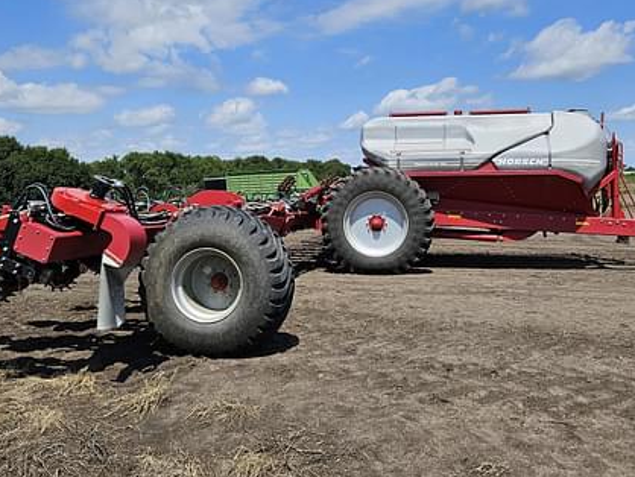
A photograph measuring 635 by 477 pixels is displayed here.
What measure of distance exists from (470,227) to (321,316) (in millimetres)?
4477

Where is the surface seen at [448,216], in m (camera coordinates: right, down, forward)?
(1.94, -0.32, 10.17)

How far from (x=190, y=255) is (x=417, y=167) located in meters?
5.88

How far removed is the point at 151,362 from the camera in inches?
190

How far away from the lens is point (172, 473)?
2.99 m

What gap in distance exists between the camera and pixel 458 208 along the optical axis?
10259 millimetres

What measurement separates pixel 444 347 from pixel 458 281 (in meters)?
3.50

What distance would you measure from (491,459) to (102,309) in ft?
8.76

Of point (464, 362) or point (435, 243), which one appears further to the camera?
point (435, 243)

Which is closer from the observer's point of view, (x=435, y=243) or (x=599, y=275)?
(x=599, y=275)

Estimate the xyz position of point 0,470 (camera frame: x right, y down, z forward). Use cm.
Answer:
(-135, 99, 304)

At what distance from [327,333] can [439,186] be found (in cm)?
505

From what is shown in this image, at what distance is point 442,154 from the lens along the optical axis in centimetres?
996

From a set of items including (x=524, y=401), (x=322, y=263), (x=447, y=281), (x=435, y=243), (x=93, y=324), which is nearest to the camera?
(x=524, y=401)

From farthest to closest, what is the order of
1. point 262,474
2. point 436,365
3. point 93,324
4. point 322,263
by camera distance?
point 322,263, point 93,324, point 436,365, point 262,474

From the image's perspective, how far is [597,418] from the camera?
361cm

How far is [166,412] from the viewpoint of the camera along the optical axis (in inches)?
149

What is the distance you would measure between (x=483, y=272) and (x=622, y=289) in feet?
6.63

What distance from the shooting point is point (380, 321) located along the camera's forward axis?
612 cm

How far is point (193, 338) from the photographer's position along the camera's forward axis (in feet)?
15.6

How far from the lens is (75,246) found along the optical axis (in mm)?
4754

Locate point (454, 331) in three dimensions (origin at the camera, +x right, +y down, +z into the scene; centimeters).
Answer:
(112, 76, 564)

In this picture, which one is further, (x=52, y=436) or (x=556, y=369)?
(x=556, y=369)
